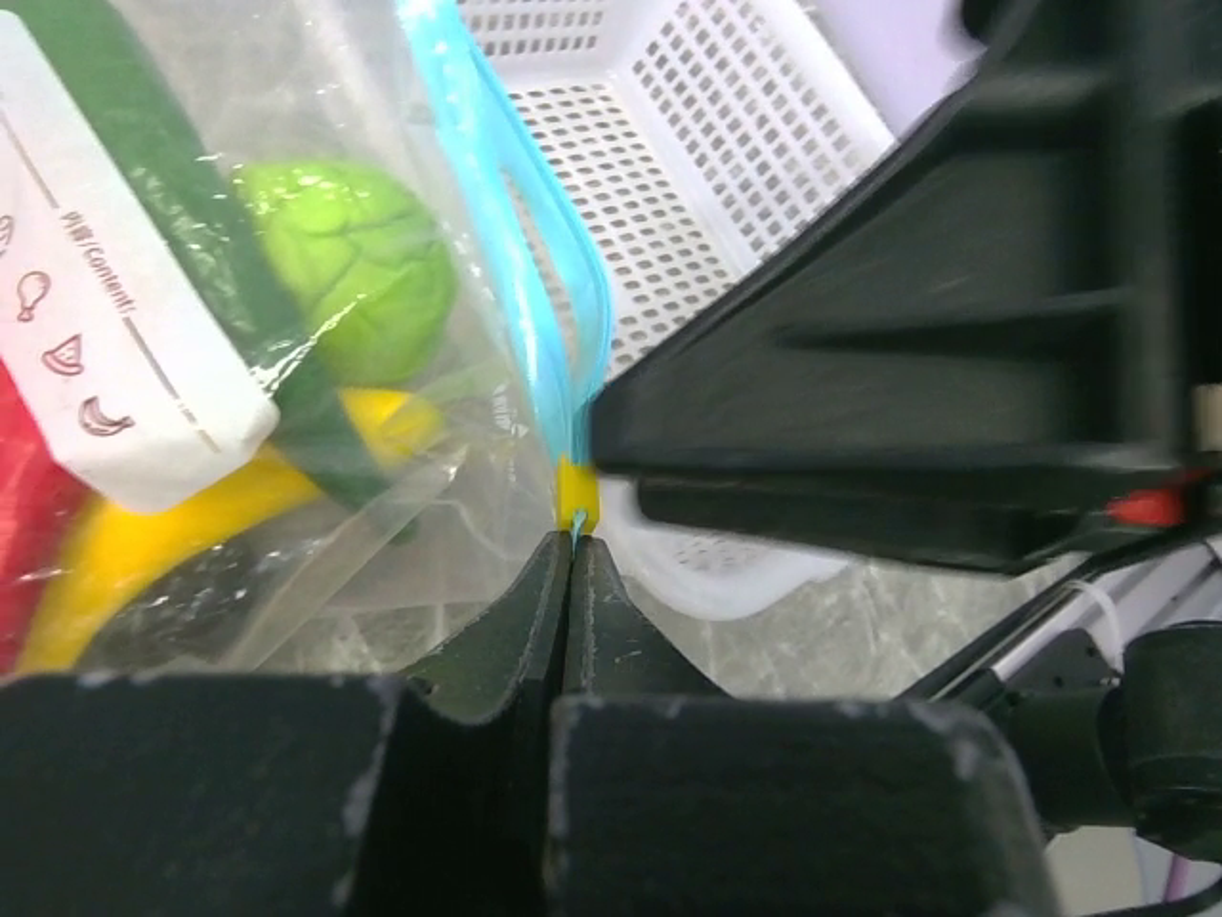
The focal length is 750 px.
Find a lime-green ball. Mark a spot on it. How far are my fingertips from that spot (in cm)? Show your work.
Where the fingertips would meet: pixel (578, 552), depth ~ 14.9 cm
Lime-green ball: pixel (354, 258), depth ~ 20.5 cm
Ahead = object depth - fingertip depth = 20.5 - 14.9 = 5.6 cm
Right of the fingertips ~ -6.4 cm
Down from the fingertips ~ -7.4 cm
Straight-line distance = sqrt(ahead**2 + right**2 + down**2) = sqrt(5.6**2 + (-6.4)**2 + (-7.4)**2) = 11.3 cm
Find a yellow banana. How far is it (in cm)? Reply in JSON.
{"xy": [161, 535], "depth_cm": 17.8}
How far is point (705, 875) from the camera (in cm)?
2.9
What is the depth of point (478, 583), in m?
0.31
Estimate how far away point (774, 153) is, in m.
0.42
